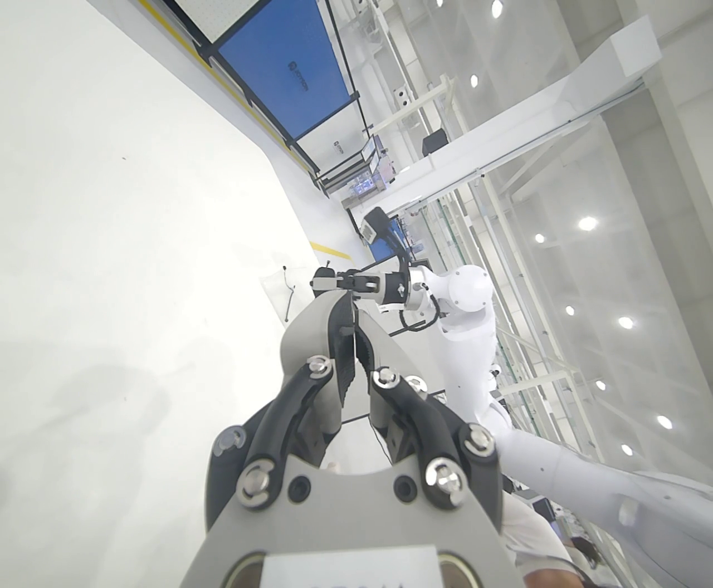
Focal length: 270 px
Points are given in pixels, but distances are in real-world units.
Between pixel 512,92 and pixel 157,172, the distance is 3.9 m.
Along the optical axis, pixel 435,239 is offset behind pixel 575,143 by 2.2 m.
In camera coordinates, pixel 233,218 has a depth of 0.4 m.
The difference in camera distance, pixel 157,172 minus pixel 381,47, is -3.2 m.
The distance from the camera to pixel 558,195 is 2.9 m.
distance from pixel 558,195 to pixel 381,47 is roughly 3.1 m
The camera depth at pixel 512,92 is 2.7 m.
